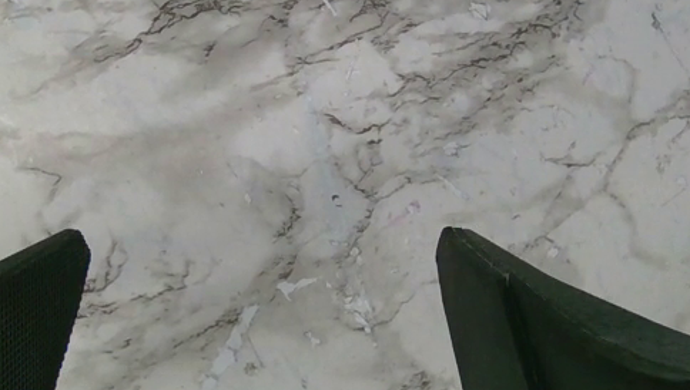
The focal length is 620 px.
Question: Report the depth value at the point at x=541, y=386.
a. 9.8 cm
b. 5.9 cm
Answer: a

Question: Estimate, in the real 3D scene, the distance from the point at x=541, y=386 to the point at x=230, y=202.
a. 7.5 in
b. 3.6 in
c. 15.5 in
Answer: a

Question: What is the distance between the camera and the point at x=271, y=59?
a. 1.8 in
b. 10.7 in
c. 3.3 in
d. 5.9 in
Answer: b

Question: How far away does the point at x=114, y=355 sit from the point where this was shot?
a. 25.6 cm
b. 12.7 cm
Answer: a

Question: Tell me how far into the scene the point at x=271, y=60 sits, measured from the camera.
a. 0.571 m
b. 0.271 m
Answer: b

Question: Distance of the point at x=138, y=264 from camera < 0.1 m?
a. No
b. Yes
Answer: a

